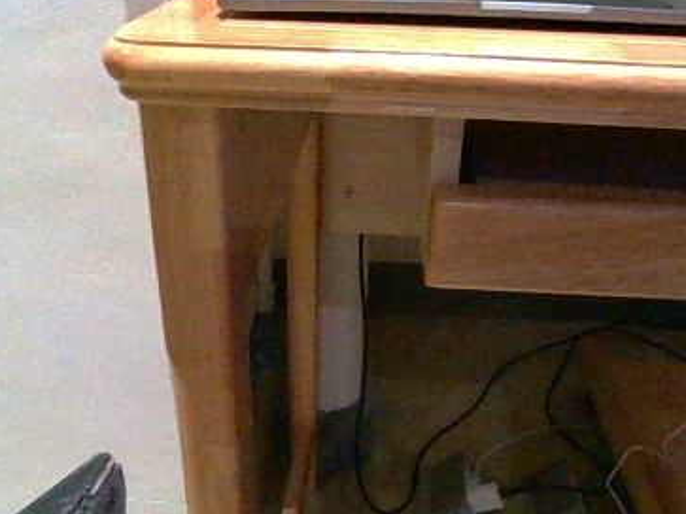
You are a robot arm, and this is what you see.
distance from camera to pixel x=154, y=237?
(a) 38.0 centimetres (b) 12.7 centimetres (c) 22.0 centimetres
a
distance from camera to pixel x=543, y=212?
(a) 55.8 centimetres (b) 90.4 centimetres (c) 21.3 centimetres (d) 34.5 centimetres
d
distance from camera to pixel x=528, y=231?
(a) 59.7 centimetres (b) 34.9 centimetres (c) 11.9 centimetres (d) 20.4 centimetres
b
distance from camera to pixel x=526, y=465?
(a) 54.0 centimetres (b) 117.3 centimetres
b
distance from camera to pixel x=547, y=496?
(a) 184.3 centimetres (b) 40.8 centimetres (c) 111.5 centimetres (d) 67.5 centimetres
c
